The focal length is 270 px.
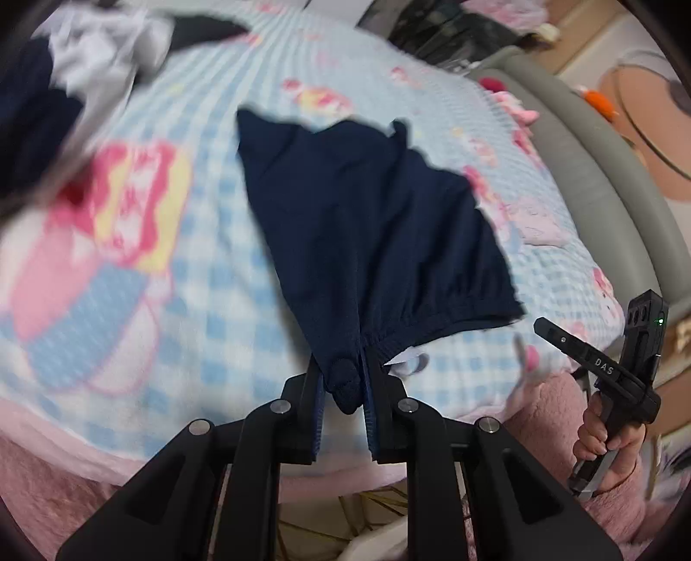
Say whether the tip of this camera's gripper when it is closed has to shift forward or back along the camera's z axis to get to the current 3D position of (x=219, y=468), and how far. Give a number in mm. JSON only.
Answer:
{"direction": "back", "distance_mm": 71}

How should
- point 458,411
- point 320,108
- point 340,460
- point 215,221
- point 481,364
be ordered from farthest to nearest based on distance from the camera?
point 320,108
point 481,364
point 458,411
point 215,221
point 340,460

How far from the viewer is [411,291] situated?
0.189 metres

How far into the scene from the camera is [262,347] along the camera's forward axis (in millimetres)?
142

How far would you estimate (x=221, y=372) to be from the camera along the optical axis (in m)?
0.126

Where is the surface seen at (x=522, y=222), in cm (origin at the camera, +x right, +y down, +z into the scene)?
(40.4, -14.1, 47.1)

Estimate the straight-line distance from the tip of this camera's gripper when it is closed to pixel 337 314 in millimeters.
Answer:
23

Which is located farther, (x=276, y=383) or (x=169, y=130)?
(x=169, y=130)

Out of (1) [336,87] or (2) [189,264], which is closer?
(2) [189,264]

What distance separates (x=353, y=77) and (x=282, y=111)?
321 millimetres

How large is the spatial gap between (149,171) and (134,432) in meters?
0.164

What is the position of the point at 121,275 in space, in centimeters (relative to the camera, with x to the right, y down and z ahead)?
(-11.3, -0.6, 10.4)

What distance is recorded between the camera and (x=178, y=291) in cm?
13.0

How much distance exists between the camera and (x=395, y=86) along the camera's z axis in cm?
55.3

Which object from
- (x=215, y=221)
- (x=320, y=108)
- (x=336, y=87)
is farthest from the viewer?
(x=336, y=87)

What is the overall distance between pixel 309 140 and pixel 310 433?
0.227 meters

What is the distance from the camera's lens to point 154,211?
0.440 feet

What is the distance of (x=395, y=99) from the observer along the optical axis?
1.595 feet

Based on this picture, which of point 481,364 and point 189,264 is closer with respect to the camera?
point 189,264

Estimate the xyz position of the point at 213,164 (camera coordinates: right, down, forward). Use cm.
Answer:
(-10.0, -9.8, 18.0)

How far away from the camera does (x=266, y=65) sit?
0.317 m

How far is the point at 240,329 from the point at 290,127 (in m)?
0.190

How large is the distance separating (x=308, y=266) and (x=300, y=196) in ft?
0.192

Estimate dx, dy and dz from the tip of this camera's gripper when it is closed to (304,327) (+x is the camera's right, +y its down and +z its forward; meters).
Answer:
(-0.018, -0.013, 0.009)

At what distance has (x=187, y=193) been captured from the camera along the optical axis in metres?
0.150

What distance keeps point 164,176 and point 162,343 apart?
115mm

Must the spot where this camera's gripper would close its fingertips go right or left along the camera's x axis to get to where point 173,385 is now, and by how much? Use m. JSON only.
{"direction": "left", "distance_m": 0.082}
